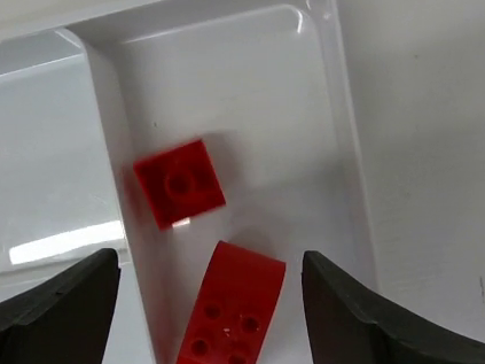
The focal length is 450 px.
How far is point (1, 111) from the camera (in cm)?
22.3
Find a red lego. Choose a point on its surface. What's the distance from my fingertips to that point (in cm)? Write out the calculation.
Where the fingertips would meet: at (208, 261), depth: about 14.9 cm
Red lego: at (242, 281), depth: about 18.3 cm
Forward = object depth - fingertip depth = 18.3 - 14.9 = 3.4 cm
Right of the fingertips: about 1.3 cm
Down from the fingertips: about 1.3 cm
Straight-line distance = sqrt(forward^2 + right^2 + down^2) = sqrt(3.4^2 + 1.3^2 + 1.3^2) = 3.9 cm
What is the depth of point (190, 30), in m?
0.210
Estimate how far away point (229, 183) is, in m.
0.215
